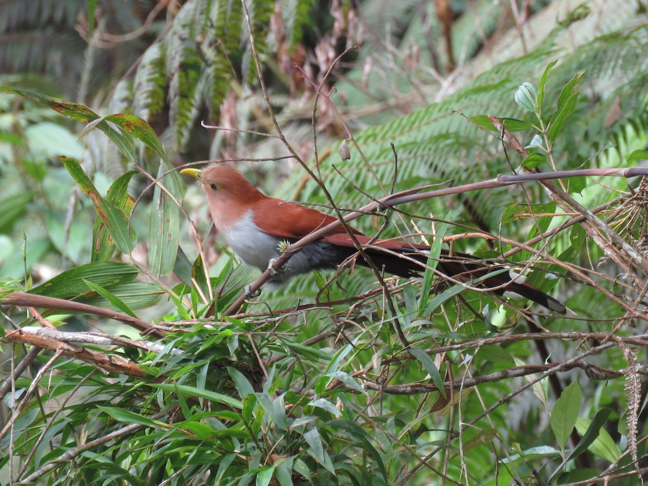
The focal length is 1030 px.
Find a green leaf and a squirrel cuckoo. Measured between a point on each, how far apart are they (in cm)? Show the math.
Green leaf: pixel (165, 224), depth ~ 97.7 cm
Squirrel cuckoo: pixel (330, 251), depth ~ 112.0 cm
Offset across the image ~ 15.4 cm
Depth offset = 112.0 - 97.7 = 14.3 cm
Total distance = sqrt(offset across the image**2 + depth offset**2) = sqrt(15.4**2 + 14.3**2) = 21.0 cm
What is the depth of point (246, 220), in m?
1.187
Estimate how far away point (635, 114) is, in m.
1.308
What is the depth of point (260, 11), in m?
1.364
